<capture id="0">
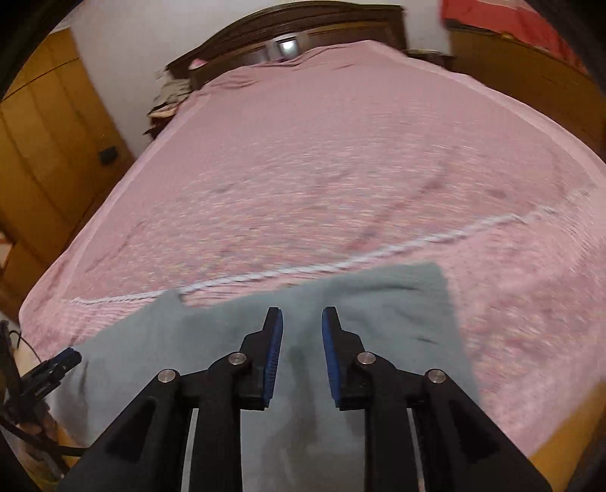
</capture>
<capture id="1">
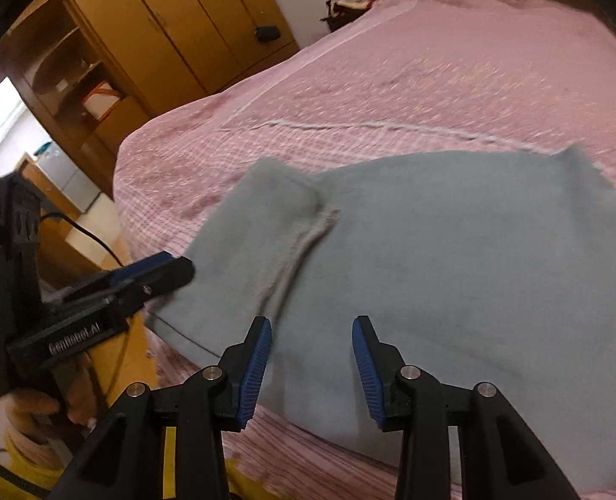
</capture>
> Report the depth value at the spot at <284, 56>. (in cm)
192.6 centimetres or so.
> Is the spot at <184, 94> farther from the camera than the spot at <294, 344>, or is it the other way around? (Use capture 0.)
The spot at <184, 94> is more distant.
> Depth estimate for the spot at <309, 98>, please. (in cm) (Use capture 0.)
The camera is 56.1 centimetres from the spot at <309, 98>.
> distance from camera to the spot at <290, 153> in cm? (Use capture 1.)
I'd say 24.6 centimetres.
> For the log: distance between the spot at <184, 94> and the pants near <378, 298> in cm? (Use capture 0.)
About 214.9 centimetres, straight-line.
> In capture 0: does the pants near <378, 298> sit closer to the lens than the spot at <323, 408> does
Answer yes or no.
No
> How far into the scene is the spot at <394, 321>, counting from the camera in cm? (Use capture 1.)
It's roughly 12.5 centimetres from the lens.
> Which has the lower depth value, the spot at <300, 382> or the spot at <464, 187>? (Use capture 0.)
The nearer one is the spot at <300, 382>.
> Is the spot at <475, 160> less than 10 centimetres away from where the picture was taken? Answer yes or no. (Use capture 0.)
No
